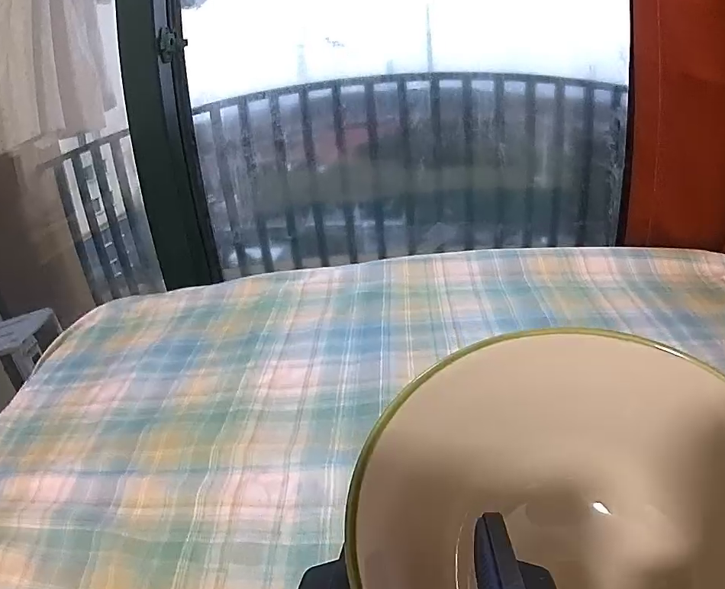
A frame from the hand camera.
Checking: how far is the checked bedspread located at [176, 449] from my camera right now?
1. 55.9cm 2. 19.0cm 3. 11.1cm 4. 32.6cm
4. 32.6cm
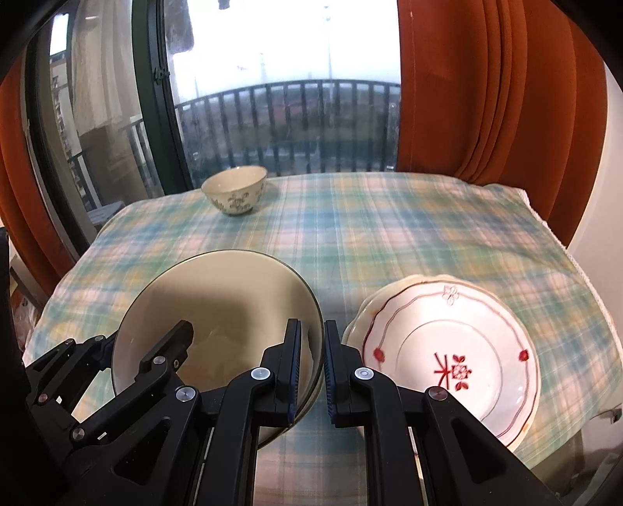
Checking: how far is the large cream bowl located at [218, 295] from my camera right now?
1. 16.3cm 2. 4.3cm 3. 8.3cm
1. 16.3cm
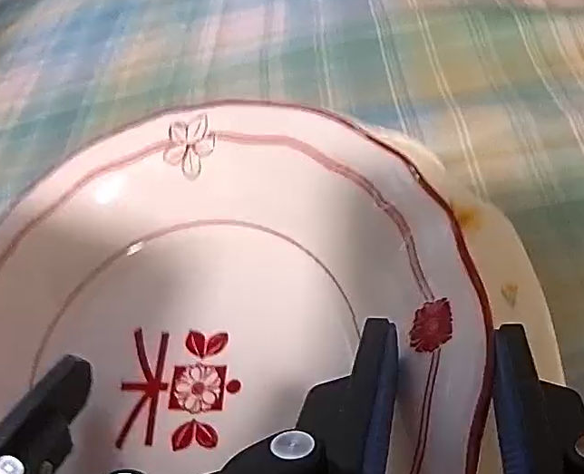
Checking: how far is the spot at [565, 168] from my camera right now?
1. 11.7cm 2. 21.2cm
2. 21.2cm
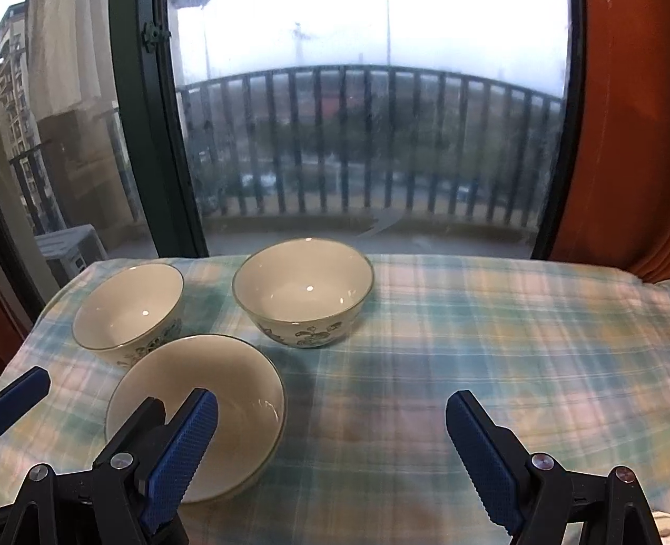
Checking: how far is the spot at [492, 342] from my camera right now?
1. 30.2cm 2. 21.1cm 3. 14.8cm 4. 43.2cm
1. 30.2cm
